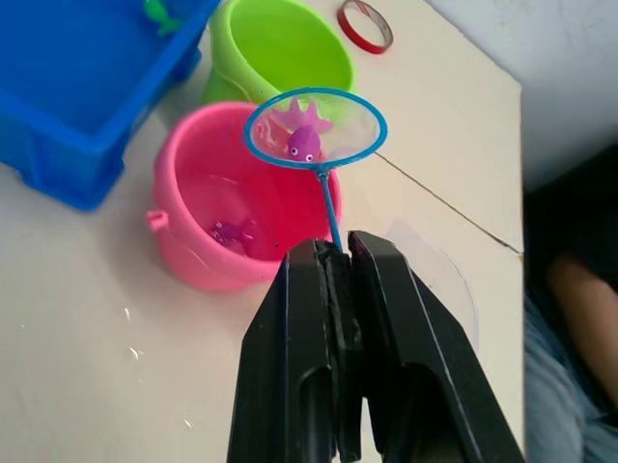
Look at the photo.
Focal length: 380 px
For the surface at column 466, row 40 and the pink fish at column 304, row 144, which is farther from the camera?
The surface at column 466, row 40
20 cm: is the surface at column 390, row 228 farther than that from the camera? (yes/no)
Yes
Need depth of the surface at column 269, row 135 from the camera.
21.3 cm
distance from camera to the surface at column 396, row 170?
44.1 cm
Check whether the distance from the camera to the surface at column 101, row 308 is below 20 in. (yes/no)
Yes
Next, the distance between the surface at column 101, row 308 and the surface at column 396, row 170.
33.0 cm
